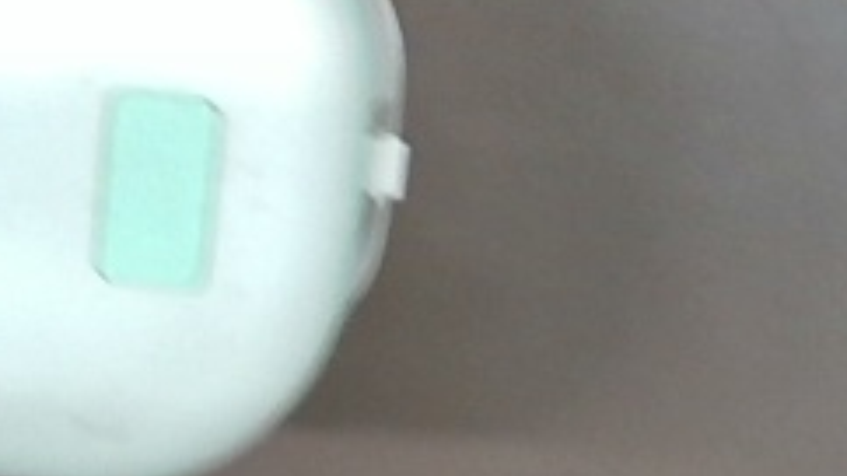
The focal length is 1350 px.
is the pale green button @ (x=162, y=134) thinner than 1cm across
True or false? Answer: False
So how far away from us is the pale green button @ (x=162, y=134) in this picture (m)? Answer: 0.305m
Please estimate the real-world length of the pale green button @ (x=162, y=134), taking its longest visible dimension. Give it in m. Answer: 0.045m
